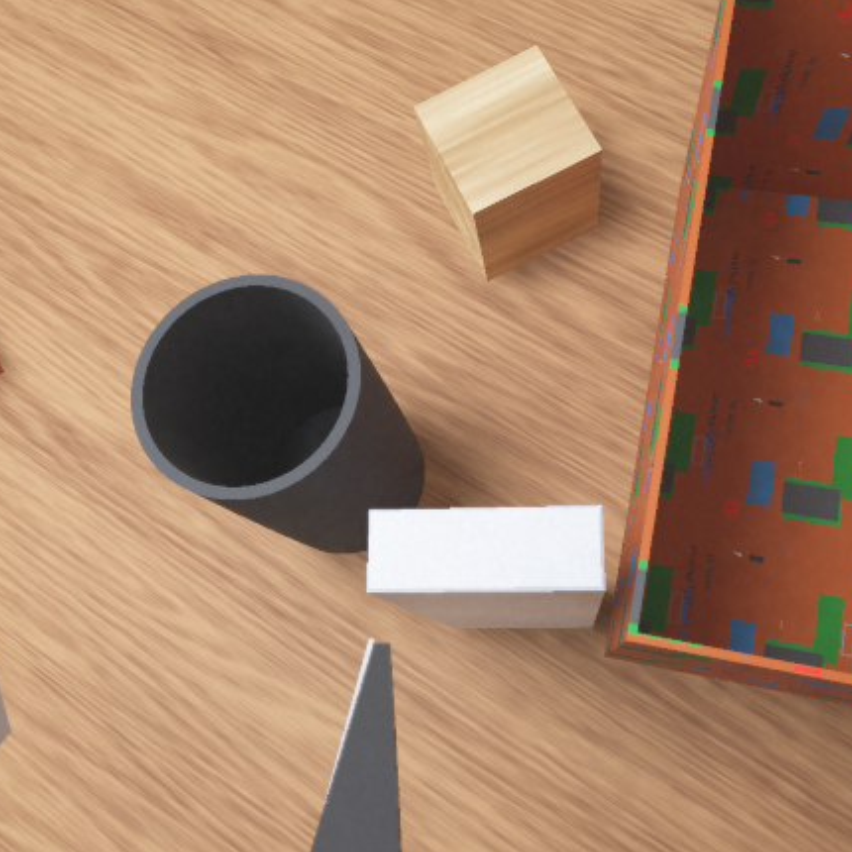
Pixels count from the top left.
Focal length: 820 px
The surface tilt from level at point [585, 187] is 90°.
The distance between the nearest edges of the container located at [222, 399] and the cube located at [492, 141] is 0.063 m.
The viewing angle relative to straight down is 20°.
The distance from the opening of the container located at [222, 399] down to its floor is 0.098 m.
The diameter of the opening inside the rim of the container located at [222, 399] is 0.056 m.
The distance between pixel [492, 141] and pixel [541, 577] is 0.178 m.
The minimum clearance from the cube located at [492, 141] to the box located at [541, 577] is 0.117 m.
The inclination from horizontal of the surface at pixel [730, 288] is 0°.
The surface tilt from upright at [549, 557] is 90°.
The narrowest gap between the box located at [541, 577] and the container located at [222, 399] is 0.026 m.
